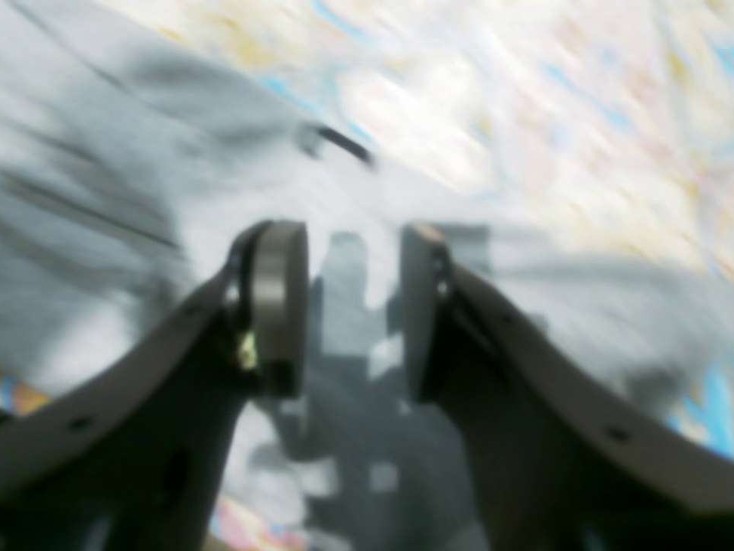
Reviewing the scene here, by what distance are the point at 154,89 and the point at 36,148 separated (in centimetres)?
5.9

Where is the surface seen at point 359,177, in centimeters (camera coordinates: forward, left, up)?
(20.3, 0.4, 4.7)

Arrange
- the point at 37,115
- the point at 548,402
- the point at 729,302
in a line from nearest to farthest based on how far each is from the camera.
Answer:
the point at 548,402
the point at 37,115
the point at 729,302

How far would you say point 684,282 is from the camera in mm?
227

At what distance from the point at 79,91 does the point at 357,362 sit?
0.180 m

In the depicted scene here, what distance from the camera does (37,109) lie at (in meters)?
0.182

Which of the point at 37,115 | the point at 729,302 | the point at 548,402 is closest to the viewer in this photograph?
the point at 548,402

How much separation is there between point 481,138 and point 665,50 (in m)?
0.112

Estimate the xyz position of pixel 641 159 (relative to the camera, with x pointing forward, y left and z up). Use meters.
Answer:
(0.223, -0.142, 0.060)

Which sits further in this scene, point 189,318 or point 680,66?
point 680,66

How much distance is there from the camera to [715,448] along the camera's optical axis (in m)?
0.231

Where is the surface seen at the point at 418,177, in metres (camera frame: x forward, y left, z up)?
(0.207, -0.025, 0.048)

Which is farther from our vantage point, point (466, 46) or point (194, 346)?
point (466, 46)

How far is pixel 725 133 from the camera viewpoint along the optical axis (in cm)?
23.0

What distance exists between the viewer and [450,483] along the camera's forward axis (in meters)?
0.213

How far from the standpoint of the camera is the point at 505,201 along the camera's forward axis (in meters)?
0.213

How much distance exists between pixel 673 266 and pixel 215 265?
23.4 cm

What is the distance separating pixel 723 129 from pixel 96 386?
11.83 inches

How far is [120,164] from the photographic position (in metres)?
0.188

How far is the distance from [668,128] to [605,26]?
6.2cm

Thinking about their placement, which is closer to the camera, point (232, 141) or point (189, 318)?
point (189, 318)

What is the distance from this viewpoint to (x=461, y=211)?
21.0 centimetres

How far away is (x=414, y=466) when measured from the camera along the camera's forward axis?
21.0 cm
